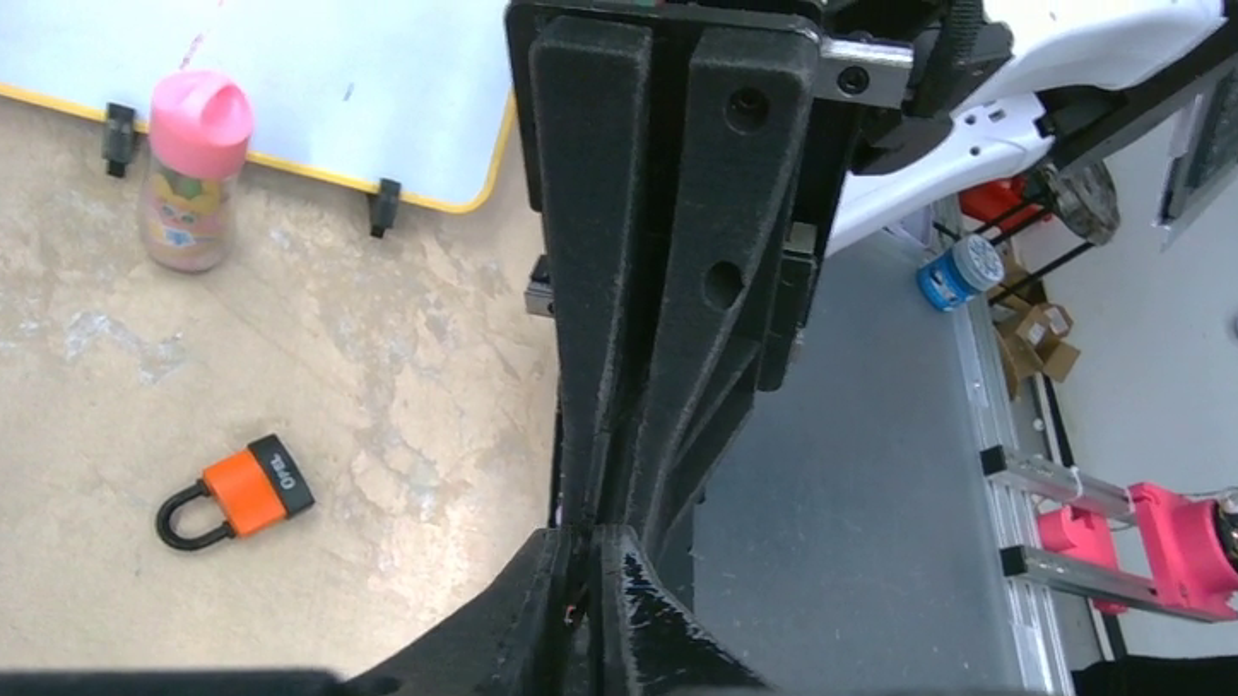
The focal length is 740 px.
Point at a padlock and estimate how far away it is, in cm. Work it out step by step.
Location: (253, 483)
Endpoints: (209, 467), (247, 534)
Size in the image = √((247 - 209)² + (534 - 467)²) = 77 px
Actual size ≈ 4.0 cm
Distance from the camera = focal length × actual size / size in the image = 740 × 4.0 / 77 = 38.4 cm
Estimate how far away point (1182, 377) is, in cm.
231.8
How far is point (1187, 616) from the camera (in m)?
0.87
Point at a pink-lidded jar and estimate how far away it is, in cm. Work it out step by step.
Location: (204, 120)
Endpoints: (149, 166), (236, 175)
Size in the image = √((236 - 149)² + (175 - 166)²) = 87 px
Actual size ≈ 4.1 cm
Distance from the camera = focal length × actual size / size in the image = 740 × 4.1 / 87 = 34.9 cm
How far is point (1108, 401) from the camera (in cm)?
248.6
